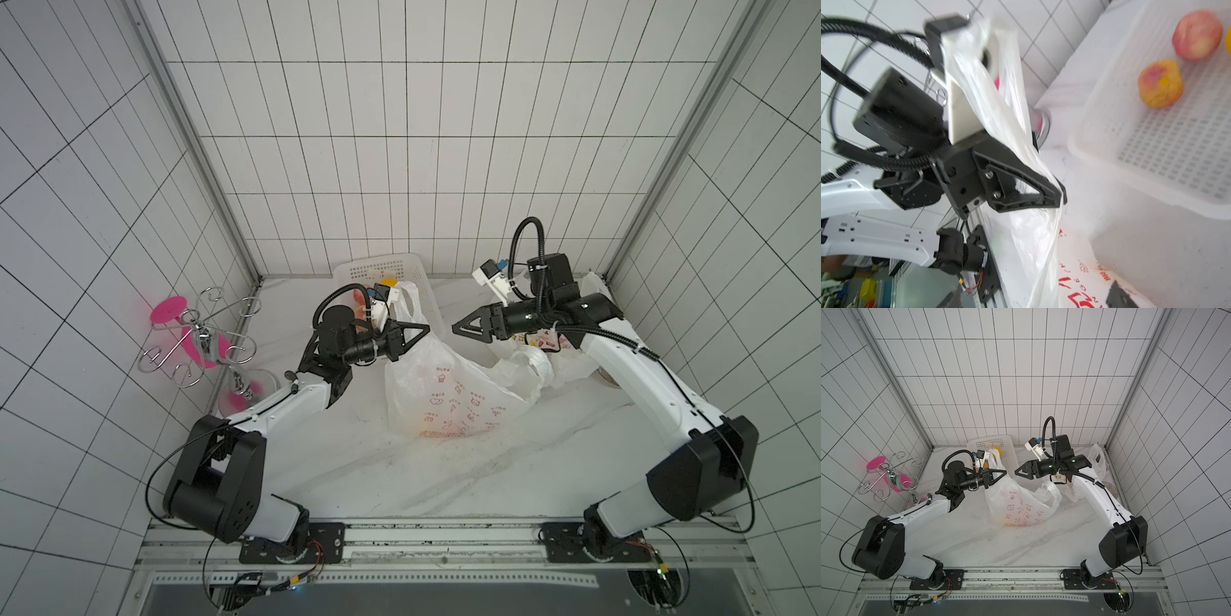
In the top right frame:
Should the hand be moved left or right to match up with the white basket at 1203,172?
To reach the white basket at 1203,172, the hand has to go right.
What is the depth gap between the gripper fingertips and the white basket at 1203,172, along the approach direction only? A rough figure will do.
The fingertips would draw even with the white basket at 1203,172 after a forward move of 23 cm.
